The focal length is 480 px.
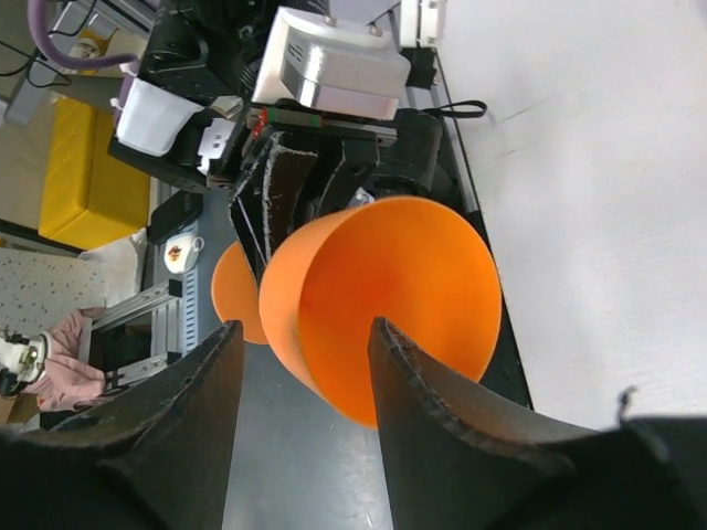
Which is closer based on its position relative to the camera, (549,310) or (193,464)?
(193,464)

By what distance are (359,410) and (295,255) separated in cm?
6.0

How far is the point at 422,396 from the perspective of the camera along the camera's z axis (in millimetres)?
86

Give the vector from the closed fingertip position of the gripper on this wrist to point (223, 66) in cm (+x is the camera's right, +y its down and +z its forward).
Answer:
(-6.8, -14.5, 14.9)

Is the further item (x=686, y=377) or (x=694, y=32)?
(x=694, y=32)

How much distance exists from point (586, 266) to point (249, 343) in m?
0.429

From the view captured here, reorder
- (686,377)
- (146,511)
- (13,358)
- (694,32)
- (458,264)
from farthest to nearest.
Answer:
(13,358)
(694,32)
(686,377)
(458,264)
(146,511)

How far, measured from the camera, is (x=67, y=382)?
0.789 metres

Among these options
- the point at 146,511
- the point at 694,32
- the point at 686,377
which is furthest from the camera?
the point at 694,32

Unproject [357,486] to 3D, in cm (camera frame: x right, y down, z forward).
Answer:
(0.3, 24.1, 51.6)

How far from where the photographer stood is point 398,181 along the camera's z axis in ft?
1.411

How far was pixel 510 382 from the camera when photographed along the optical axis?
46.1cm

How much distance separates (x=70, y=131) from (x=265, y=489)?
7.854 ft

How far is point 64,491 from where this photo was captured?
0.045 metres

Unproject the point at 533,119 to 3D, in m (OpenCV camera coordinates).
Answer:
(0.187, -0.152, 0.518)

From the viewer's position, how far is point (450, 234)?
0.615 ft

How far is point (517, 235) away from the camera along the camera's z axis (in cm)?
49.4

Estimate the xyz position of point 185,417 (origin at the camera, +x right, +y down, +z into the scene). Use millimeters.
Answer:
(-28, 25, 76)

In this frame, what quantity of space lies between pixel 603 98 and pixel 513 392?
29.6 centimetres

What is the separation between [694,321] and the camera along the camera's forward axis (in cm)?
39.7

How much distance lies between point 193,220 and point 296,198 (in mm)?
613

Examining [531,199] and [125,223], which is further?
[125,223]

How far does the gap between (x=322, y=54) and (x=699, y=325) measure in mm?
379

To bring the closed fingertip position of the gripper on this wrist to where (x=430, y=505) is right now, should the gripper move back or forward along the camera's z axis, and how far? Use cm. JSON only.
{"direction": "back", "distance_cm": 7.0}

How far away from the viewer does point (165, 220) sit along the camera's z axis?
0.847 m

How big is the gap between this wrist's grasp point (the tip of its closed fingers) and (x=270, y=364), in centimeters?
50.5

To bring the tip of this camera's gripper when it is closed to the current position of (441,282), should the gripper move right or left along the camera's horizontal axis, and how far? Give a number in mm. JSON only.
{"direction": "right", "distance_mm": 51}
